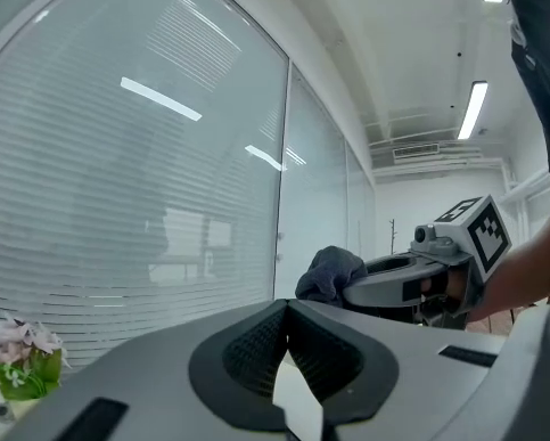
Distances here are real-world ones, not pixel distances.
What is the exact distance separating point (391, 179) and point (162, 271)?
3.737m

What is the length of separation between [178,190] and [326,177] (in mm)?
1017

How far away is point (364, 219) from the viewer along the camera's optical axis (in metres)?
2.156

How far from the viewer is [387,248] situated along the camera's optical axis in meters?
2.787

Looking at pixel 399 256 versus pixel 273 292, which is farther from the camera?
pixel 273 292

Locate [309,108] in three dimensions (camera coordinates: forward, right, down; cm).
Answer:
(108.5, 23.7, -80.0)

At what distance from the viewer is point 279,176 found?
2.581ft

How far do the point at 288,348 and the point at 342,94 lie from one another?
2536mm

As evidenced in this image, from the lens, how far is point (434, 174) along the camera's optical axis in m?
2.432

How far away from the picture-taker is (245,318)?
0.253 ft

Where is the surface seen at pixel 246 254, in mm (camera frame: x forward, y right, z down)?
(627, -105, 126)

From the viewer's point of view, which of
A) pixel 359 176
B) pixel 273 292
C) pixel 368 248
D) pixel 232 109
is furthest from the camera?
pixel 368 248

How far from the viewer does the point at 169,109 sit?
1.334 feet

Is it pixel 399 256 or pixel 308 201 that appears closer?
pixel 399 256

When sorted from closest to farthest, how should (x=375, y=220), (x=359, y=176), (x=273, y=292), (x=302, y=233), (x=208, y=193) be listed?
1. (x=208, y=193)
2. (x=273, y=292)
3. (x=302, y=233)
4. (x=359, y=176)
5. (x=375, y=220)

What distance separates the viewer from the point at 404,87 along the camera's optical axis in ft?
5.453

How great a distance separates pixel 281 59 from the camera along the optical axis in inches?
33.26

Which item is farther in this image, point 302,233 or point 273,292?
point 302,233

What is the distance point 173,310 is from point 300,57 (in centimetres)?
168.4

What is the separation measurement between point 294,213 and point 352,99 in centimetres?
254.7

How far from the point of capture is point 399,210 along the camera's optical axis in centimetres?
276.8

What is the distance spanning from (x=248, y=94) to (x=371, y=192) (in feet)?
9.166

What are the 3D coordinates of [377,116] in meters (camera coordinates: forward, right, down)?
(2.316, 1.684, -1.728)
